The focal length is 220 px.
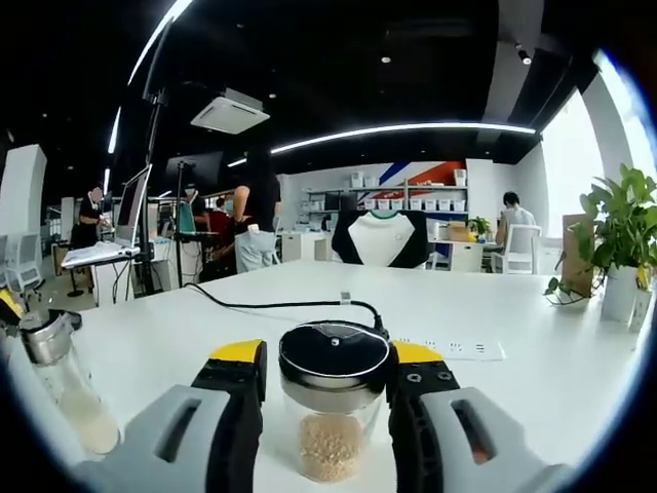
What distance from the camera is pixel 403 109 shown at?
9.663 feet

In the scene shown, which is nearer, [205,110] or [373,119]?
[205,110]

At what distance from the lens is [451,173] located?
4.162m

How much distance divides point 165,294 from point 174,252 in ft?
4.901

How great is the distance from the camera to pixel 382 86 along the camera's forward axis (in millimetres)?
2421

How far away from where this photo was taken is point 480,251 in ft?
6.619

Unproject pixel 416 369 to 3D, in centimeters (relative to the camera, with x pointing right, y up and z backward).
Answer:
(3.7, -5.1, -7.3)

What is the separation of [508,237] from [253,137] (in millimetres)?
4597

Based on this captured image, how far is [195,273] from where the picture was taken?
1742mm

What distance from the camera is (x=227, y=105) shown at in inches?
86.65

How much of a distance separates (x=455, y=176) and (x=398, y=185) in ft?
4.547

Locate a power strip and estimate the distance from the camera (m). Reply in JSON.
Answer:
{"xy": [452, 347], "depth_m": 0.259}

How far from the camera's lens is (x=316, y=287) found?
606 millimetres

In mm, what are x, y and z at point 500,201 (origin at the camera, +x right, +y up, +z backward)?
(3751, 946, -3452)

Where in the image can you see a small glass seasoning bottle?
(331, 411)

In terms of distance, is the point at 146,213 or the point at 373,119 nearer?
the point at 146,213

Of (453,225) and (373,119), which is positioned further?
(373,119)

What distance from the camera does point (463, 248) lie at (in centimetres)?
212.0

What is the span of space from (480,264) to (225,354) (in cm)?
267.8
